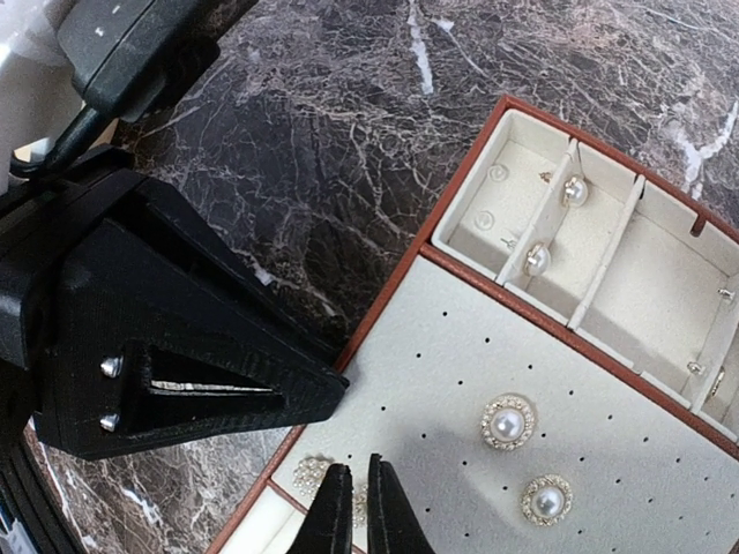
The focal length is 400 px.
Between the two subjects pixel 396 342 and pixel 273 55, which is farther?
pixel 273 55

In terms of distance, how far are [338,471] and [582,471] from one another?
6.9 centimetres

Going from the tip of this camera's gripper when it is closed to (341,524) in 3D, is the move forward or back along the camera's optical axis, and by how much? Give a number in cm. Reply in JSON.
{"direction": "back", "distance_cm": 2.5}

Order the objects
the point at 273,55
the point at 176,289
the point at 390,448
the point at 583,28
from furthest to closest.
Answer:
1. the point at 273,55
2. the point at 583,28
3. the point at 390,448
4. the point at 176,289

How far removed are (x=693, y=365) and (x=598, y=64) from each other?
0.124m

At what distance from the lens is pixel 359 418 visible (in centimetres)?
11.2

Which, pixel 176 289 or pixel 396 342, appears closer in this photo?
pixel 176 289

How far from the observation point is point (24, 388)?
0.066m

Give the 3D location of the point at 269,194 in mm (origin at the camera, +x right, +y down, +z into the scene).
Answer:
(-38, -35, 162)

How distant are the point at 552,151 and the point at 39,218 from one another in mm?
147

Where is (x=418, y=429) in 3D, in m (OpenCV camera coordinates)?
(0.017, 0.043, 0.107)

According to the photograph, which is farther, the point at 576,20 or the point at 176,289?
the point at 576,20

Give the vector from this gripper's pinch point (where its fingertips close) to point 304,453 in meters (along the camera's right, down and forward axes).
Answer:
(-0.017, 0.003, 0.021)

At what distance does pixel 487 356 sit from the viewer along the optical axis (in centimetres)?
10.5

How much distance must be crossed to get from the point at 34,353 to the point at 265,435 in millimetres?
103

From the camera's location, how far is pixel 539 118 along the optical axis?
4.31 inches

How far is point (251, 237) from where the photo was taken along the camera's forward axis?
161mm

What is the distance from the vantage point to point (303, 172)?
15.9cm

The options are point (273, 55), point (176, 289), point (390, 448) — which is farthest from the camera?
point (273, 55)

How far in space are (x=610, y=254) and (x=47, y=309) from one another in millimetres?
138

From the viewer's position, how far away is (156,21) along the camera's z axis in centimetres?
5.1

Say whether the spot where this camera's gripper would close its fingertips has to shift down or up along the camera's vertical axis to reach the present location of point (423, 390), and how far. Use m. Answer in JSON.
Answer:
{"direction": "up", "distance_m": 0.020}

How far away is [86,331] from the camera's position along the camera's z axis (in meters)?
0.066

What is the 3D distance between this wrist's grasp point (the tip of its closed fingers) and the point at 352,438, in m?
0.019

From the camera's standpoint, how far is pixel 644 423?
0.286 ft

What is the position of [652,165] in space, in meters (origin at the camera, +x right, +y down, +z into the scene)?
(0.112, -0.043, 0.117)

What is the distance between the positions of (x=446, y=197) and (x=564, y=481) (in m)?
0.090
